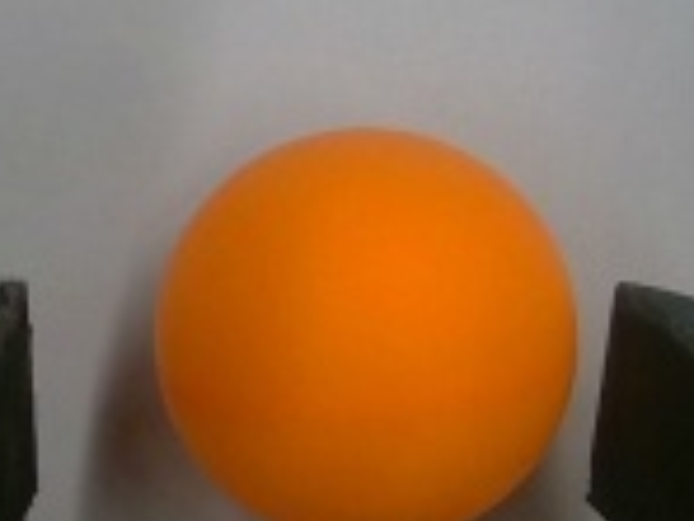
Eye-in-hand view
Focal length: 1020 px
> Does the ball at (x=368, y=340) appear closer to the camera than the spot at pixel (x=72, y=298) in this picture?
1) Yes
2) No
1)
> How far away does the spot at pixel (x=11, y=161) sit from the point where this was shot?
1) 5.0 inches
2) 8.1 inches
1)
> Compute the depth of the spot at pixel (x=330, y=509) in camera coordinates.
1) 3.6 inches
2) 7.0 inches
1)
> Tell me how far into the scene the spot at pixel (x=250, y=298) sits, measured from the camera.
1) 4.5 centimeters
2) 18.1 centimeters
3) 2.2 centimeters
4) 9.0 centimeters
4)
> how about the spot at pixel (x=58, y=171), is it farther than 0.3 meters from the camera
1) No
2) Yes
1)
